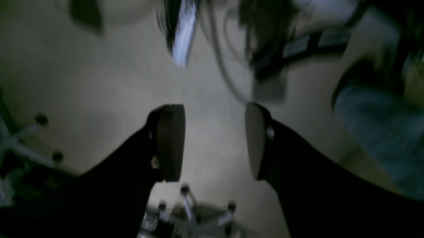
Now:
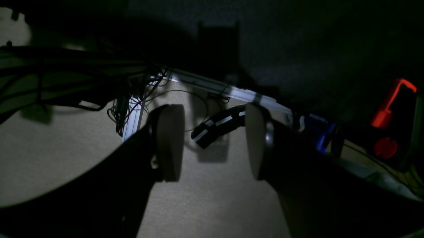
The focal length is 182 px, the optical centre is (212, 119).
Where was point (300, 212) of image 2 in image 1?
on the gripper
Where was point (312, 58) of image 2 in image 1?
out of view
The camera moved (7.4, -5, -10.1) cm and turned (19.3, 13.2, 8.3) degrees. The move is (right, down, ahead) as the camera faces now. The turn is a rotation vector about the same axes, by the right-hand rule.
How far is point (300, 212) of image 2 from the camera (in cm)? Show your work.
Same point in image 1: it moves with the camera, so can't triangulate
Depth by eye ≈ 6.4 cm
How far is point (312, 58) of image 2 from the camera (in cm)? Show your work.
Same point in image 1: out of view, so can't triangulate
Depth by eye ≈ 17.9 cm
